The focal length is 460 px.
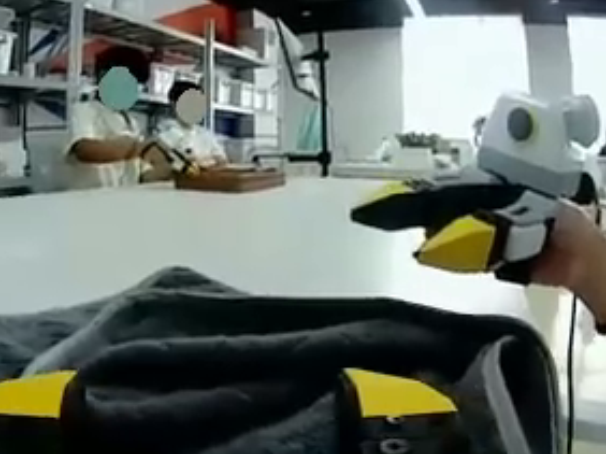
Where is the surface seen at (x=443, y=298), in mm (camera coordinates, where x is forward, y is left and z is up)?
(445, -145, -73)

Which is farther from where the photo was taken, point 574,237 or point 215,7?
point 215,7

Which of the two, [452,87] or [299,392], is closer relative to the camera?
[299,392]

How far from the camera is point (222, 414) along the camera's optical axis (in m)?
0.196

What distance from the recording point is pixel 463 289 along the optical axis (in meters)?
0.472

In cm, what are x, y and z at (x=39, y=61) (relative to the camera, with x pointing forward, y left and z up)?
(249.6, 172.0, 108.9)

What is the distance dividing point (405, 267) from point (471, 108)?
18.271 feet

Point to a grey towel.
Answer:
(220, 328)

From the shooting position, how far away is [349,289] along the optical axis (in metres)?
0.472

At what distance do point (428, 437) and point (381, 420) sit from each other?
0.012m

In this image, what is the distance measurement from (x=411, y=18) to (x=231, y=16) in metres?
2.491

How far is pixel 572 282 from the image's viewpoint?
0.313 metres

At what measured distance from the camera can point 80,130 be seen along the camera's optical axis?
161.4 cm

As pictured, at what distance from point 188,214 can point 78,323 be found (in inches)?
25.23

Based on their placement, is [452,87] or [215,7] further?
[452,87]

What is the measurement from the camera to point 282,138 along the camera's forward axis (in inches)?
223.70

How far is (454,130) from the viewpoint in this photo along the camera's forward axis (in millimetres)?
5572

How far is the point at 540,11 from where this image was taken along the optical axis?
493.4 cm
